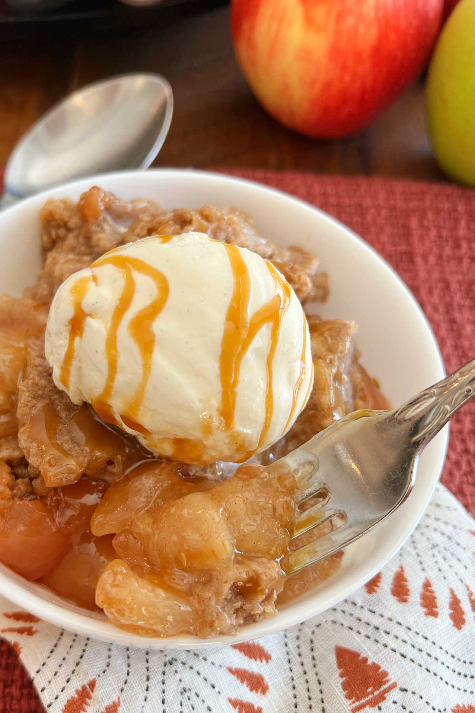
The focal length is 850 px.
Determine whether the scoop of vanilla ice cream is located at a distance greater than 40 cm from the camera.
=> Nope
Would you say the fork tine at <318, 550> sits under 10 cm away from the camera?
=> Nope
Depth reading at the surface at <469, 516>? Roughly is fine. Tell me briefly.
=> Around 24 cm.
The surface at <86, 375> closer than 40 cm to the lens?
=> Yep
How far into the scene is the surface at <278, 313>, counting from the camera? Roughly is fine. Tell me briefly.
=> Around 20 cm.
